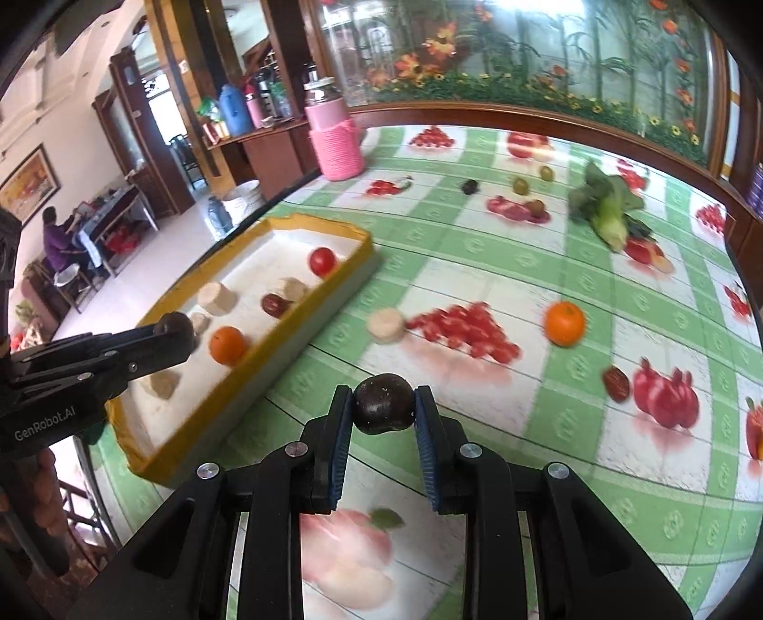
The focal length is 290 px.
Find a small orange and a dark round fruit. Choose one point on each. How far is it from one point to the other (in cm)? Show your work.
Small orange: at (565, 319), depth ≈ 18.4 cm
Dark round fruit: at (382, 403), depth ≈ 11.0 cm
Offset across the image ≈ 13.9 cm
Depth offset = 18.4 - 11.0 = 7.4 cm
Straight-line distance = √(offset across the image² + depth offset²) = √(13.9² + 7.4²) = 15.7 cm
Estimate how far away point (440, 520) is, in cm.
14.2
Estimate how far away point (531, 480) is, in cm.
6.6
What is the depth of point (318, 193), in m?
0.452
